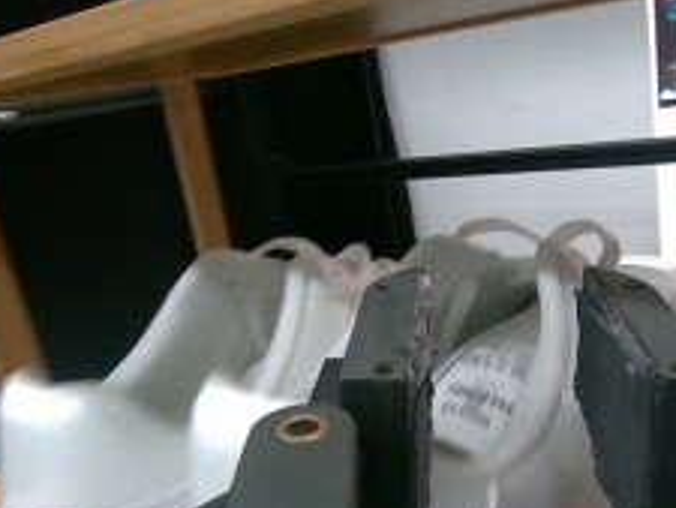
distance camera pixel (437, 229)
77.2 inches.
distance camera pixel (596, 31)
61.9 inches.
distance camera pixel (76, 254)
52.8 inches.
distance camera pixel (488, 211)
72.9 inches.
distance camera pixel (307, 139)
67.5 inches.
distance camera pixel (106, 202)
54.3 inches.
